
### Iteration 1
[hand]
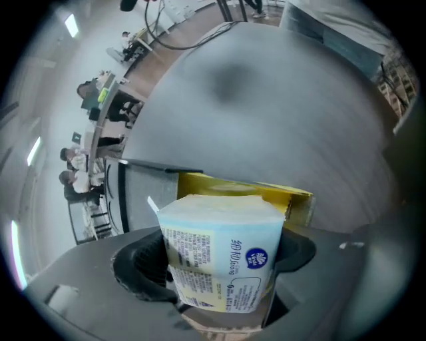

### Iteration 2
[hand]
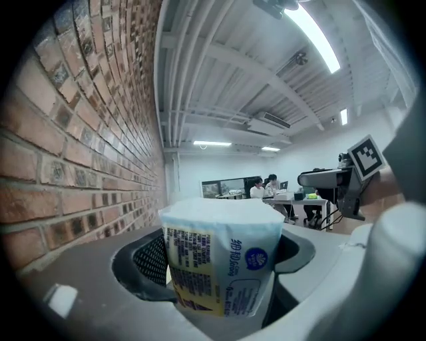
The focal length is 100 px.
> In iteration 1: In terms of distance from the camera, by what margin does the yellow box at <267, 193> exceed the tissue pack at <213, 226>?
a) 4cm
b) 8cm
b
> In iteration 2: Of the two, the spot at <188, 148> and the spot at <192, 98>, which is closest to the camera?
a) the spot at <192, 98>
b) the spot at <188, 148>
a
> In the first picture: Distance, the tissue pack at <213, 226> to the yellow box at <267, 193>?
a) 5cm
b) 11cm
b
